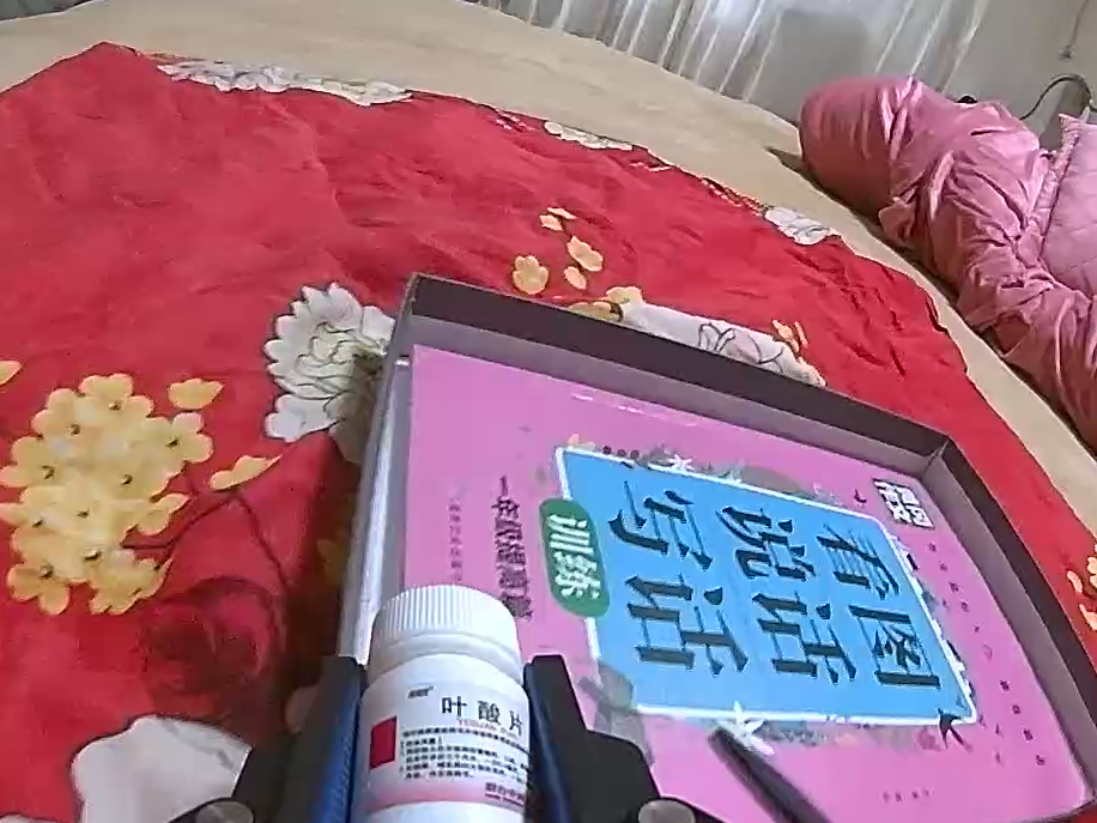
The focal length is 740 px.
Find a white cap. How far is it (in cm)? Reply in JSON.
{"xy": [446, 616], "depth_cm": 11.2}
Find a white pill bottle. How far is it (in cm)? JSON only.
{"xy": [440, 822], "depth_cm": 8.4}
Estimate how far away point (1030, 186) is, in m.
0.721
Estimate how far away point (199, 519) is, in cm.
20.2
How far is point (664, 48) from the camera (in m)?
2.341
